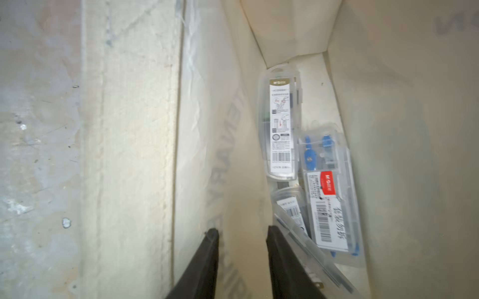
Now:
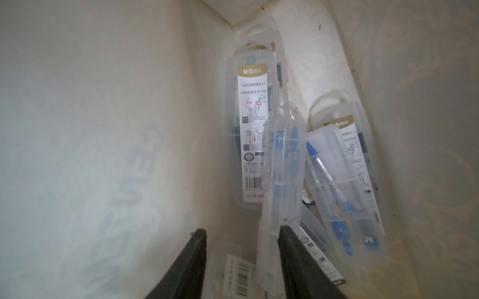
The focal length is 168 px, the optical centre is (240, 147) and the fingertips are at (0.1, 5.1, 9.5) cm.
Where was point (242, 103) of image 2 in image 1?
[272, 101]
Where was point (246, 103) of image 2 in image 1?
[275, 101]
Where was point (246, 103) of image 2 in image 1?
[275, 101]
